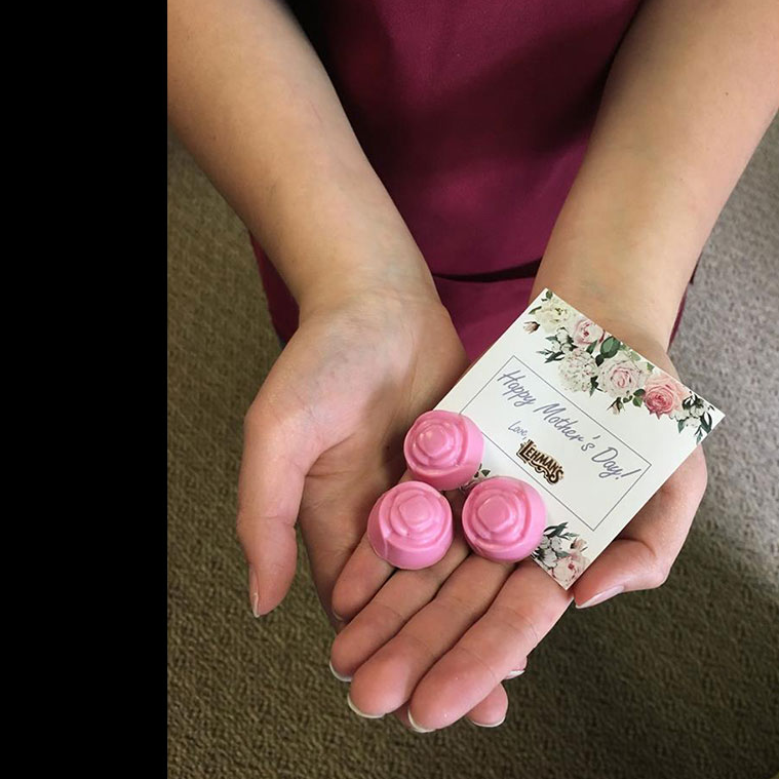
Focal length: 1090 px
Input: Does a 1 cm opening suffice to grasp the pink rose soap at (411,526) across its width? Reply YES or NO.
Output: NO
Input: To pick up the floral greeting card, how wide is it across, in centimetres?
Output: 8.3
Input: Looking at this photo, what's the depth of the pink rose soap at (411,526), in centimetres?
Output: 38.2
